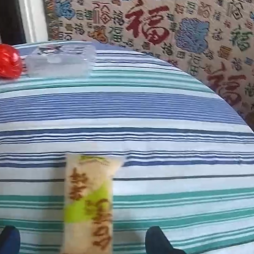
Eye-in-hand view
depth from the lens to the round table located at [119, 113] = 22.0 centimeters
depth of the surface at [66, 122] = 20.1 centimeters
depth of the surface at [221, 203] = 15.1 centimeters
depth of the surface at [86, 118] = 20.7 centimeters
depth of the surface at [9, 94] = 23.7 centimeters
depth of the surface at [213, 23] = 46.8 centimeters
